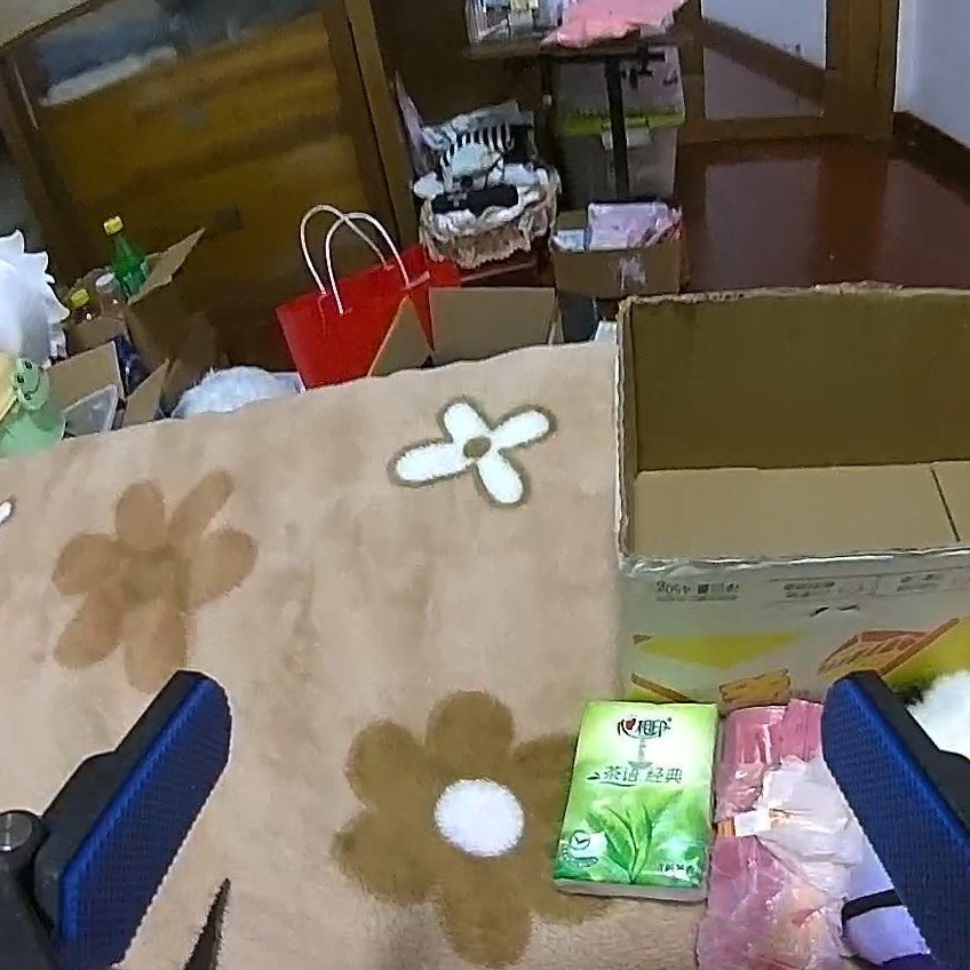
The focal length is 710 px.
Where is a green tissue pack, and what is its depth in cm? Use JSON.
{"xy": [641, 794], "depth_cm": 22.7}
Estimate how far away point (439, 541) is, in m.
0.360
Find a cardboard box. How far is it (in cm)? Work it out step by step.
Location: (583, 272)
Endpoints: (550, 247), (683, 272)
Span in pixels = √((683 − 550)² + (272 − 247)²) = 135 px
Actual span ≈ 24.3 cm
Distance = focal length × actual span / span in pixels = 710 × 24.3 / 135 = 127.8 cm
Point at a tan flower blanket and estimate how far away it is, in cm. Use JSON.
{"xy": [387, 566], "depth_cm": 35.2}
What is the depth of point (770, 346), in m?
0.302
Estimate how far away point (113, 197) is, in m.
1.183
